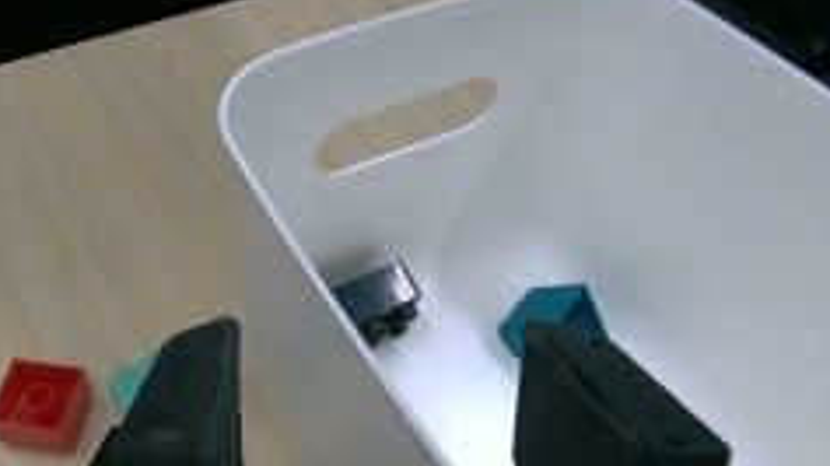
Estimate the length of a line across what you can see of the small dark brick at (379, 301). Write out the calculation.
Physical size ≈ 2.9 cm
Endpoints: (369, 275), (393, 333)
Size in pixels = sqrt((393 - 369)^2 + (333 - 275)^2) = 63 px
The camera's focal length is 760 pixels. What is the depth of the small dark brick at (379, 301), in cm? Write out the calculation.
Depth = focal length * physical size / size in pixels = 760 * 2.9 / 63 = 35.0 cm
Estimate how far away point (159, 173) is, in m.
0.422
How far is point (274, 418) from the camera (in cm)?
33.3
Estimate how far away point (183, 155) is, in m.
0.430
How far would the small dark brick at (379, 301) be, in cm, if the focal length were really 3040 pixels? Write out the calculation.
Depth = focal length * physical size / size in pixels = 3040 * 2.9 / 63 = 139.9 cm
